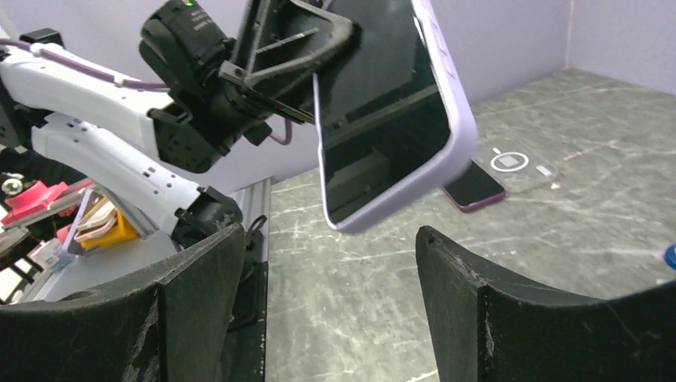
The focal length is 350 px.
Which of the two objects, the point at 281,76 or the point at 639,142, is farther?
the point at 639,142

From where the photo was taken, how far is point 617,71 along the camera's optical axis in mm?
645

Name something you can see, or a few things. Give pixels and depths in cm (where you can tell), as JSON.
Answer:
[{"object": "clear plate", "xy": [516, 163]}, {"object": "phone", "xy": [383, 119], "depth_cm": 13.6}]

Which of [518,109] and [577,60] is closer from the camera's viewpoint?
[518,109]

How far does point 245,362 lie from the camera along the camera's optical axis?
41.4cm

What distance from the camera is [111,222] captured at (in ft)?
2.424

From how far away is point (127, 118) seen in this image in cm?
34.7

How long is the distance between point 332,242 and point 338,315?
0.452 feet

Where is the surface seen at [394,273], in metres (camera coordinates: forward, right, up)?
(0.450, 0.066, -0.109)

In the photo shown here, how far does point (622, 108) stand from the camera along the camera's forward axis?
1.845 feet

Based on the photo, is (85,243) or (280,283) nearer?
(280,283)

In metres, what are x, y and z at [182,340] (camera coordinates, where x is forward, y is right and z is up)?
(0.091, -0.043, -0.040)

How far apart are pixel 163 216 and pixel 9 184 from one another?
3.572ft

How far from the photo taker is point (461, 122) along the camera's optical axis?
0.351 feet

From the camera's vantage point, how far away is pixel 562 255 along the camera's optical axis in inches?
15.26

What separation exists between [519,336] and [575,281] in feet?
1.219

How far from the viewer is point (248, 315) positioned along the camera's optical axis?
1.527ft

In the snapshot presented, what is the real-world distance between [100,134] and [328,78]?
388mm
